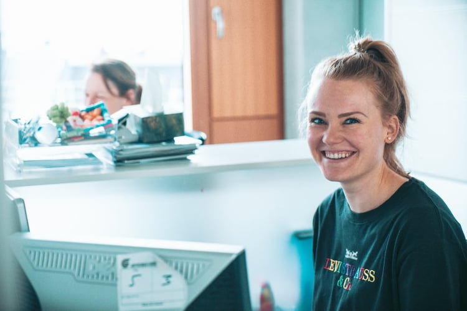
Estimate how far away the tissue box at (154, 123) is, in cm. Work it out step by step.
Edges: (124, 125), (184, 125)
Physical span ≈ 11.6 cm
Apparent span = 184 − 124 = 60 px
Focal length ≈ 1060 px
Depth = focal length × physical span ÷ apparent span = 1060 × 11.6 ÷ 60 = 204.9 cm
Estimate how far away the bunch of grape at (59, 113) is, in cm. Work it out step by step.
Edges: (46, 113), (70, 113)
Physical span ≈ 4.7 cm
Apparent span = 70 − 46 = 24 px
Depth = focal length × physical span ÷ apparent span = 1060 × 4.7 ÷ 24 = 207.6 cm
